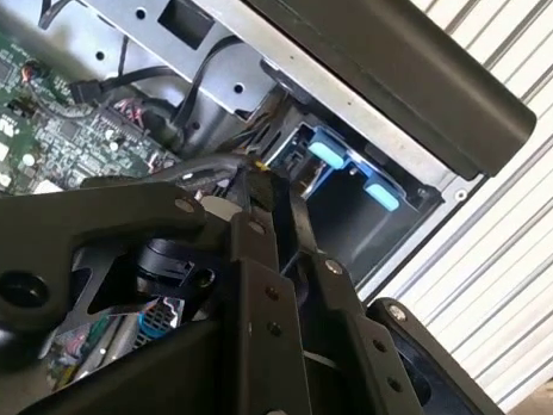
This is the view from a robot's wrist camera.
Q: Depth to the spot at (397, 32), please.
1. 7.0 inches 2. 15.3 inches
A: 1
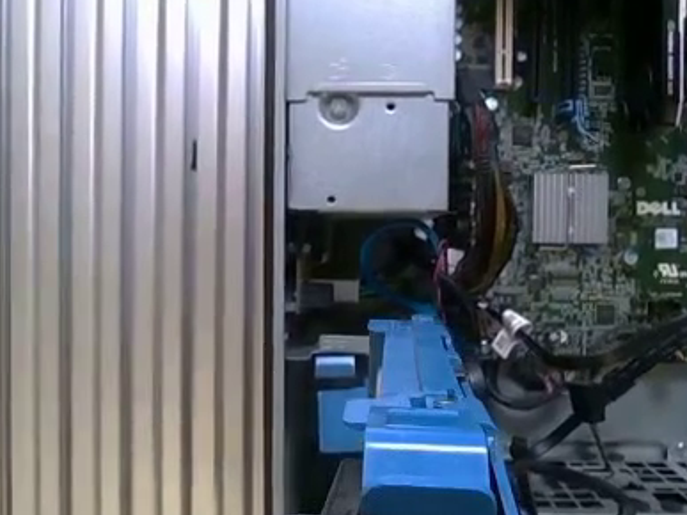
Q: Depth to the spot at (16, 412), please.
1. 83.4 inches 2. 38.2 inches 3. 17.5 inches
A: 3
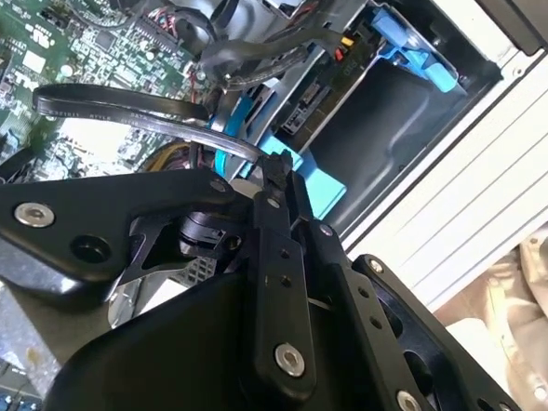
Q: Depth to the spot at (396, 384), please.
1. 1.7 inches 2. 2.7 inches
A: 2
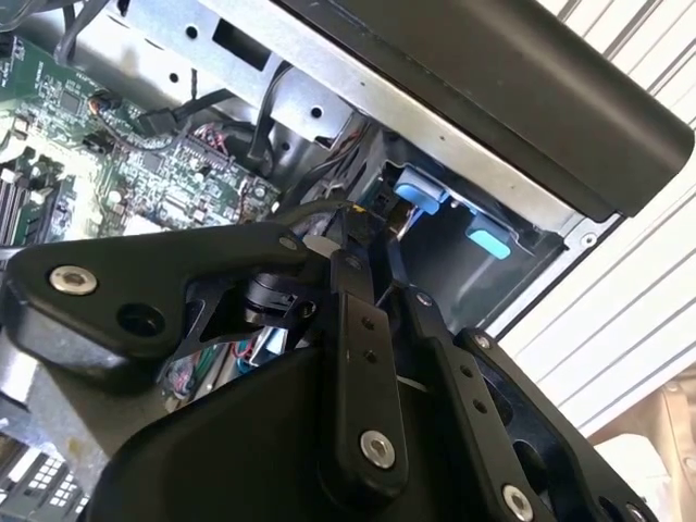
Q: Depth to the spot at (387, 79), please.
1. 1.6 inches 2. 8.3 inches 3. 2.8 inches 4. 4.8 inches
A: 4
